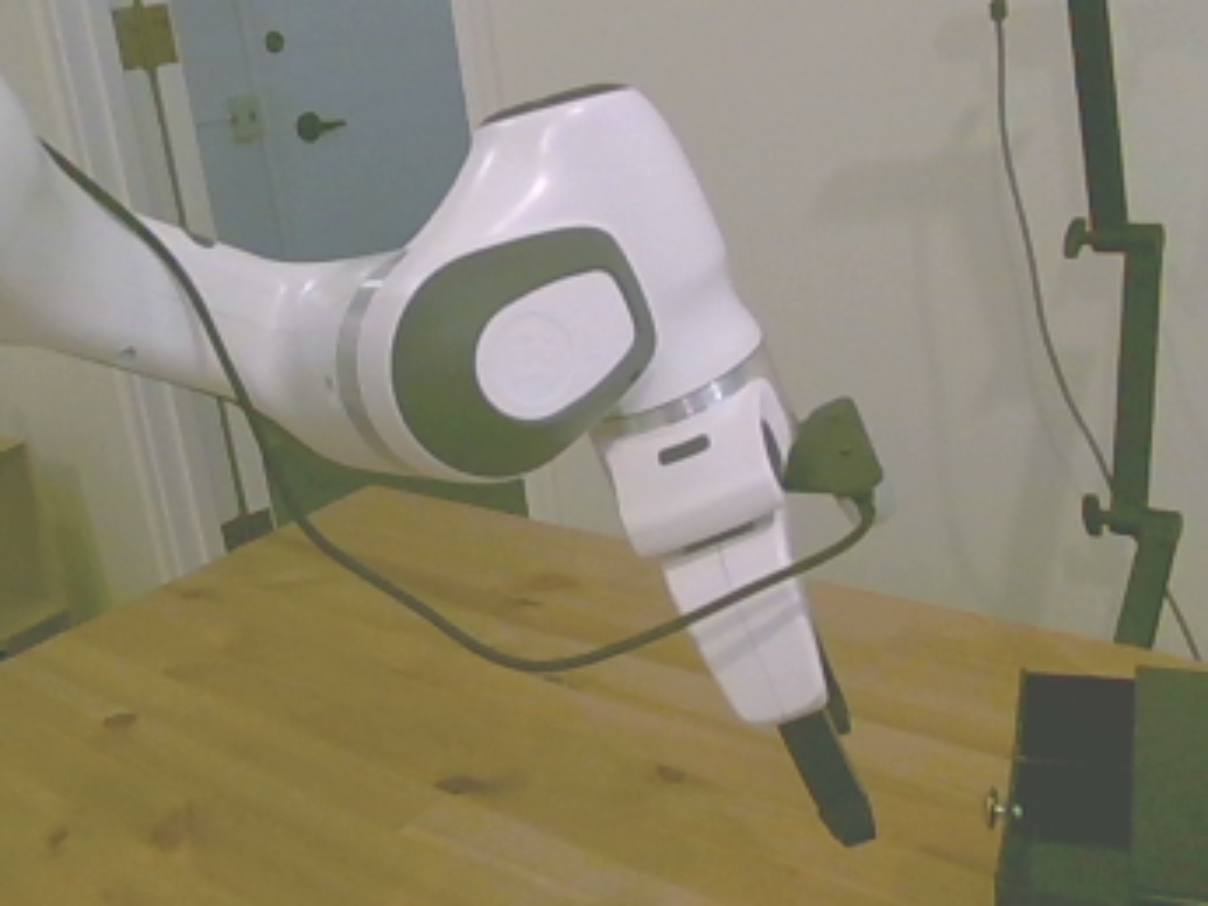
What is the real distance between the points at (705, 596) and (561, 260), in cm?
14.0
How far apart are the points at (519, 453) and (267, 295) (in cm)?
14.6
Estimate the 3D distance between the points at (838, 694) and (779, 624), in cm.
18.0
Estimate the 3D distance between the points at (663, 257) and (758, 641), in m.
0.154
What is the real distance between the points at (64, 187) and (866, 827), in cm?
42.6
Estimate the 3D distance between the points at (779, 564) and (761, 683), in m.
0.048
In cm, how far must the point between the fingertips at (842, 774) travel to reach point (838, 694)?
4.4
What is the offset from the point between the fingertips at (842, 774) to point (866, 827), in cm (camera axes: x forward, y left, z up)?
-4.8, -0.2, -0.8
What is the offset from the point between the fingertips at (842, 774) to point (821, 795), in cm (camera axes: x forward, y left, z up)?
-5.5, 1.9, 0.9
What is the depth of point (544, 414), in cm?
50.6
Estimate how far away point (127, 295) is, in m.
0.542
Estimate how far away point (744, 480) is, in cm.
52.6
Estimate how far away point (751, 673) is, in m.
0.530
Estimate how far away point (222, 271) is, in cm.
57.1
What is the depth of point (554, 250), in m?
0.515
